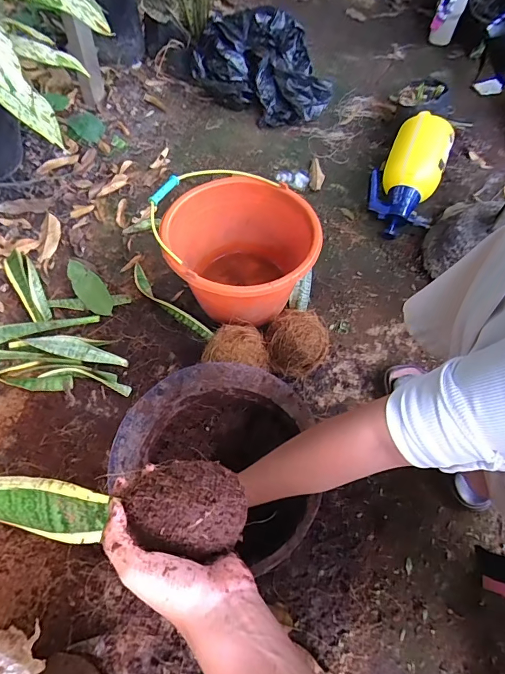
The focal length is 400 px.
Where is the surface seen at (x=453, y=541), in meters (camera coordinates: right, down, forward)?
(0.314, 0.319, 0.631)

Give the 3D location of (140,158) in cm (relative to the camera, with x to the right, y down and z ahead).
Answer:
(-29.8, -47.5, 107.2)

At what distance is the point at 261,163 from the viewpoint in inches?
42.27

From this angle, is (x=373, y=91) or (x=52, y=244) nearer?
(x=52, y=244)

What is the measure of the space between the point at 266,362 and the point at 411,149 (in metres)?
0.571

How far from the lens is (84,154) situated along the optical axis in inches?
40.60

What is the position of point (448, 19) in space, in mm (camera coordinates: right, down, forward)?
(617, -999, 1269)

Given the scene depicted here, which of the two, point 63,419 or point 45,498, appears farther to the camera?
point 63,419

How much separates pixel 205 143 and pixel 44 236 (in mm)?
488

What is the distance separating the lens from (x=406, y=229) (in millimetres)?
926

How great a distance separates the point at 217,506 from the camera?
291 mm

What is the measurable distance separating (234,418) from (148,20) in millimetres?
1152

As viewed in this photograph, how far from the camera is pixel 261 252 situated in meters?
0.872

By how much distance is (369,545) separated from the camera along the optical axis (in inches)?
24.89

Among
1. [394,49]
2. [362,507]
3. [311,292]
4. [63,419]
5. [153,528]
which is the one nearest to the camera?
[153,528]

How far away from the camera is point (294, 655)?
24.7 cm

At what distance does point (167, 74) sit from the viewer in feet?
3.951

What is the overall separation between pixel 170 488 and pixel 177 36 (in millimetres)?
1301

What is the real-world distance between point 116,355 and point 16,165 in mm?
552

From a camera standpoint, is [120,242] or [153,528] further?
[120,242]

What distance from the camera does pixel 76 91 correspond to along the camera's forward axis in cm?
109.6

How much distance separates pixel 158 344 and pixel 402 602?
0.594 m

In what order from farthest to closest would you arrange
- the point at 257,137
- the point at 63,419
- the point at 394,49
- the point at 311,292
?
the point at 394,49 → the point at 257,137 → the point at 311,292 → the point at 63,419
